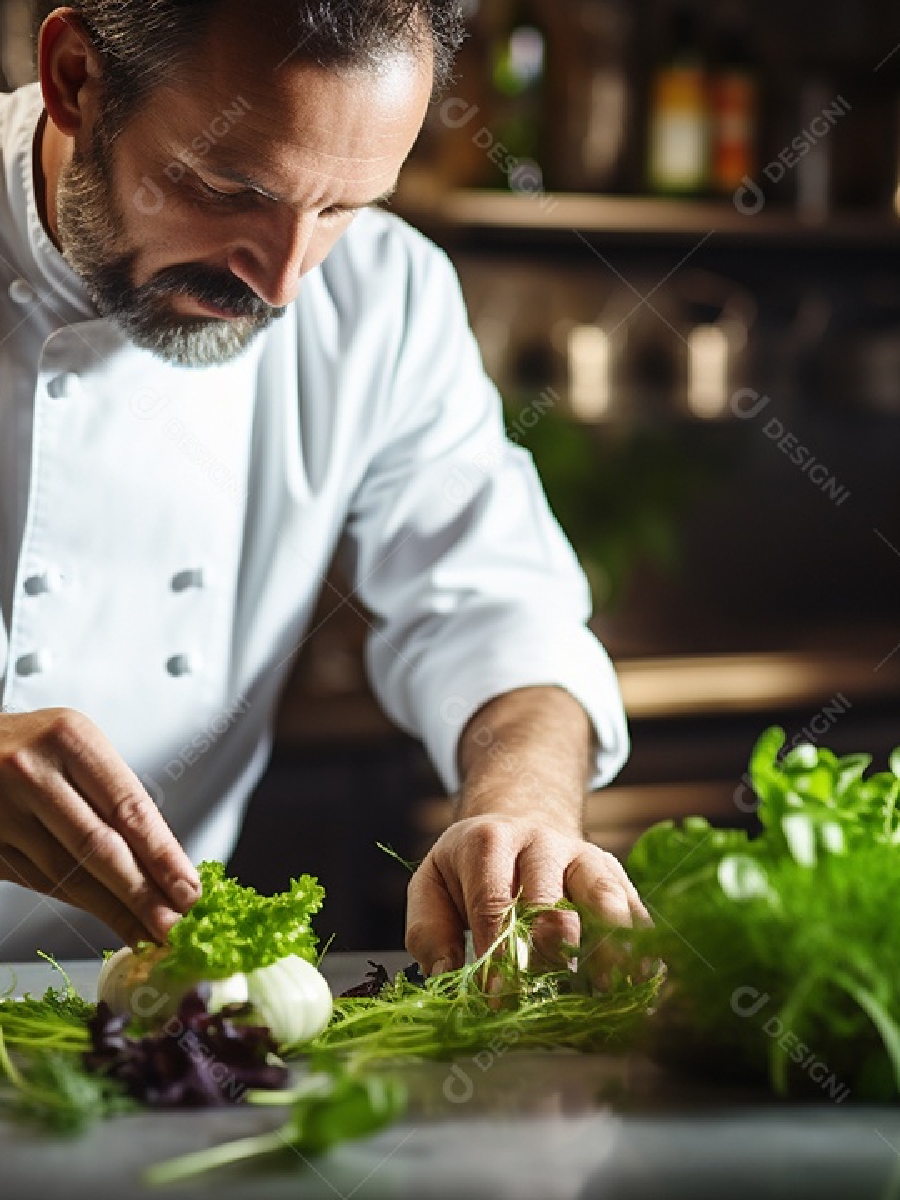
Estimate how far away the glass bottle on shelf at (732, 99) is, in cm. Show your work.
Opposite edges: (734, 4), (734, 192)
True size ~ 33.6 cm
Size in the image = 192 - 4 = 188 px
Focal length ~ 1720 px
Distance from the camera = focal length * true size / size in the image = 1720 * 33.6 / 188 = 307.4 cm
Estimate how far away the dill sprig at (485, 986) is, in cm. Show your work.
Opposite edges: (334, 1000), (662, 978)
True size ~ 20.8 cm
Size in the image = sqrt((662 - 334)**2 + (1000 - 978)**2) = 329 px
Distance from the camera = focal length * true size / size in the image = 1720 * 20.8 / 329 = 108.7 cm
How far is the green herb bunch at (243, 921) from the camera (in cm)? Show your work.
Opposite edges: (167, 938), (318, 940)
True size ~ 9.0 cm
Size in the image = sqrt((318 - 167)**2 + (940 - 938)**2) = 151 px
Distance from the camera = focal length * true size / size in the image = 1720 * 9.0 / 151 = 102.5 cm
